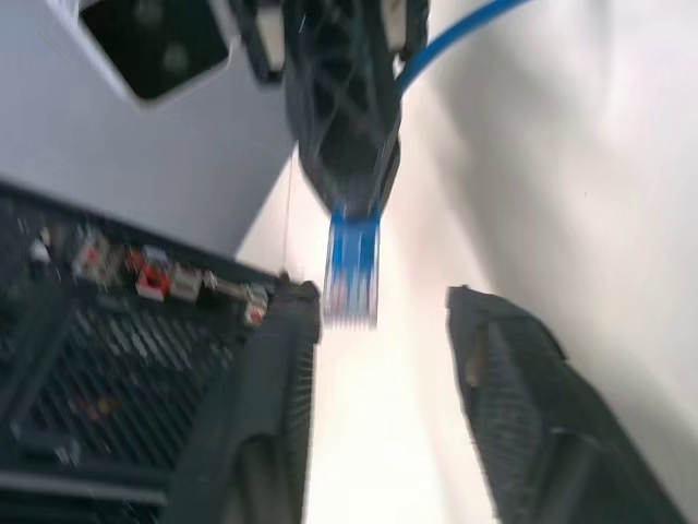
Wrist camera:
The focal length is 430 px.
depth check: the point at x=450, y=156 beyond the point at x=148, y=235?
no

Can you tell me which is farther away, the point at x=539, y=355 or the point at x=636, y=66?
The point at x=636, y=66 lies farther out.

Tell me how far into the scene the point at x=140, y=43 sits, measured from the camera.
About 13.3 cm from the camera.

